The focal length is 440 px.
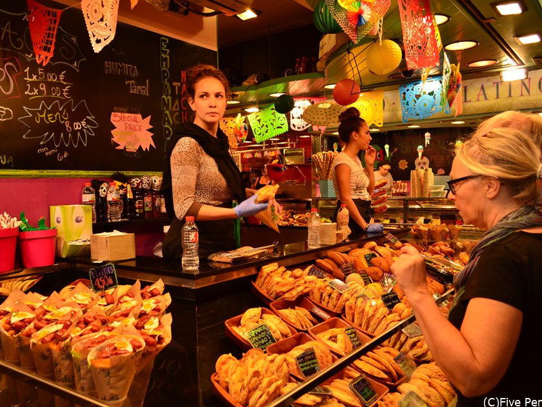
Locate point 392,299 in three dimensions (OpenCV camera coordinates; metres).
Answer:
(0.62, 0.49, 2.23)

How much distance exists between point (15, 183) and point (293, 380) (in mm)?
3079

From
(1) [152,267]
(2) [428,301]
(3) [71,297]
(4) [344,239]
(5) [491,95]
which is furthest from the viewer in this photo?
(5) [491,95]

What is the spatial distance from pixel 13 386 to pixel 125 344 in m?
0.63

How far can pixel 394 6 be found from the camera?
532 centimetres

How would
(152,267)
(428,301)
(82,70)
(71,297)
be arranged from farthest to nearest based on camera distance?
1. (82,70)
2. (152,267)
3. (71,297)
4. (428,301)

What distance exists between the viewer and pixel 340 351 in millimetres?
1746

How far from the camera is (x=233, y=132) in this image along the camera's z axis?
8421mm

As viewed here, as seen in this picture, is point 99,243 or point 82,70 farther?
point 82,70

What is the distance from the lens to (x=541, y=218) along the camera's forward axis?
1.34m

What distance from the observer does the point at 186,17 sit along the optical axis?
16.7ft

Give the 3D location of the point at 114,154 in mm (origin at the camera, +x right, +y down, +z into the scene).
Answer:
(-1579, -498, 4352)

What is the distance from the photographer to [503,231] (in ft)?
4.35

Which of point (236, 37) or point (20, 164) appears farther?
point (236, 37)

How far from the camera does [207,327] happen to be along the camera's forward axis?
1881mm

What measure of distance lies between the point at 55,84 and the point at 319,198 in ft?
14.2

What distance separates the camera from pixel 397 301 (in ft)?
7.40

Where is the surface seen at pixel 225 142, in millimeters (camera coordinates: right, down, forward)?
(-299, -400, 2847)

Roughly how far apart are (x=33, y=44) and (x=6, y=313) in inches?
116

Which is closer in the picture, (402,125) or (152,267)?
(152,267)

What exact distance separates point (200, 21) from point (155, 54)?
88 centimetres

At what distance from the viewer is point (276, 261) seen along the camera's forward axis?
99.6 inches

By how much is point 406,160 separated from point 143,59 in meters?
9.76
